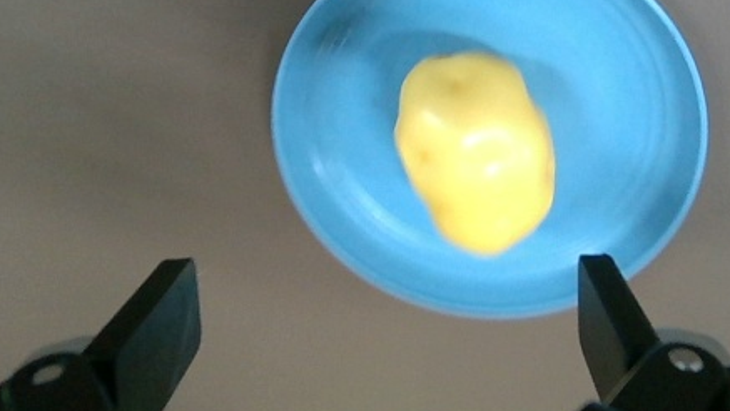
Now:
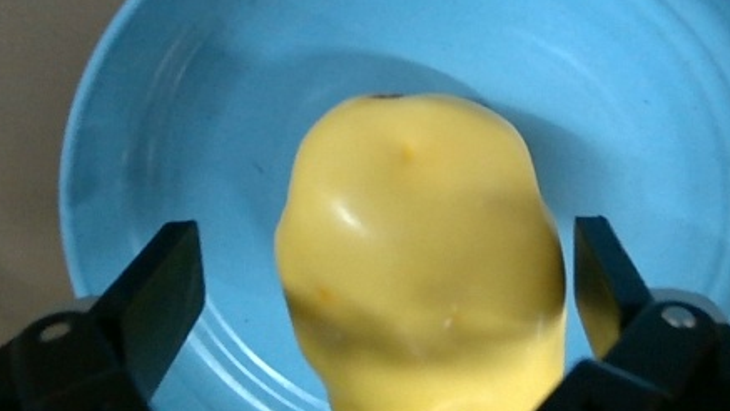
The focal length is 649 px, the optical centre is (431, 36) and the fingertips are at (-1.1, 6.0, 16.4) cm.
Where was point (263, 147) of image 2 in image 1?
[377, 89]
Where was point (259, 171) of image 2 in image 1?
[377, 103]
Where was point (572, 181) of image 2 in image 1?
[553, 98]
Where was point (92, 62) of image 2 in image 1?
[286, 52]
